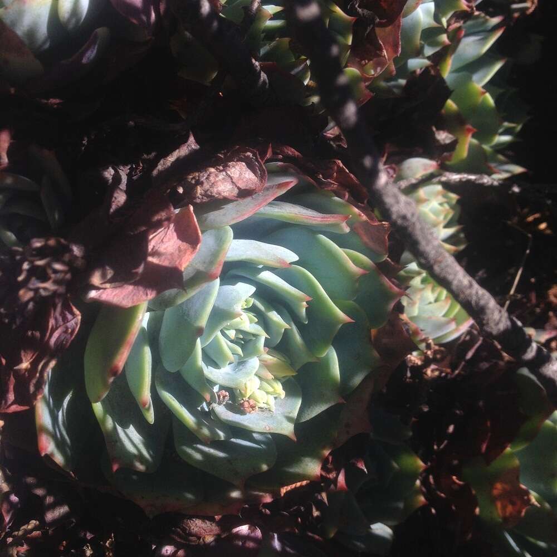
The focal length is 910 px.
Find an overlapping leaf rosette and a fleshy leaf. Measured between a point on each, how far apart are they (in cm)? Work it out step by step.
Overlapping leaf rosette: at (234, 355), depth ≈ 36.0 cm
Fleshy leaf: at (141, 371), depth ≈ 33.0 cm
Gap across the image ≈ 3.2 cm
Depth gap = 36.0 - 33.0 = 3.0 cm
Distance = √(gap across the image² + depth gap²) = √(3.2² + 3.0²) = 4.4 cm
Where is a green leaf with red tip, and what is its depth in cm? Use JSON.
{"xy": [67, 408], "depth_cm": 34.6}
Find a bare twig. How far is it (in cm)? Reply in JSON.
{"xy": [450, 180], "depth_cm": 44.0}
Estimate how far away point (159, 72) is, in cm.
33.5
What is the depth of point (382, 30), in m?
0.359
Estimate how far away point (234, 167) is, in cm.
32.6
